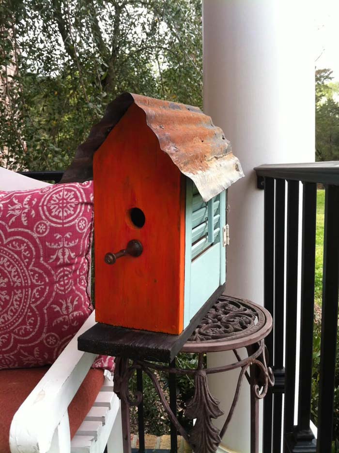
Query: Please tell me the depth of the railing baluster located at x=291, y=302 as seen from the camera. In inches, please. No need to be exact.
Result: 60 in
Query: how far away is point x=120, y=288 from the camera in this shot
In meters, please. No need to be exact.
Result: 1.18 m
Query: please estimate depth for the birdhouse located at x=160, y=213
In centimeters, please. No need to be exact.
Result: 113 cm
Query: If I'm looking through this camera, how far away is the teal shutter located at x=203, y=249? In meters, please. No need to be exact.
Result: 1.28 m
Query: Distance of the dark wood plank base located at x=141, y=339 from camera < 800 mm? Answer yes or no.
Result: no
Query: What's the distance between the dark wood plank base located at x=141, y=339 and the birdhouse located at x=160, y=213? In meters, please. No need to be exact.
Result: 0.22 m
